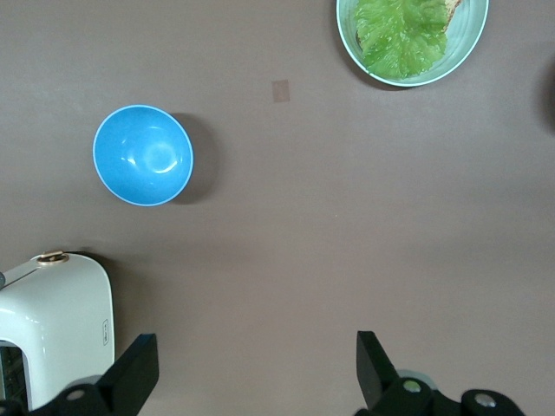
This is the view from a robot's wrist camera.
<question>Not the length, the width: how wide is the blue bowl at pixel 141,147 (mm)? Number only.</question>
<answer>133</answer>
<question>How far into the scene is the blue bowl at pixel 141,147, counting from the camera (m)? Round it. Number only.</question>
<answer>0.49</answer>
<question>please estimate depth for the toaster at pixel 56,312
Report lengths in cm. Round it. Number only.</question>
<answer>42</answer>
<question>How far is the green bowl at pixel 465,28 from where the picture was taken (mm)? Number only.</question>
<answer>452</answer>
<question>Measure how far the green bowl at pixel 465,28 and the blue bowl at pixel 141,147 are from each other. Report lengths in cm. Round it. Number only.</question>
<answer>48</answer>
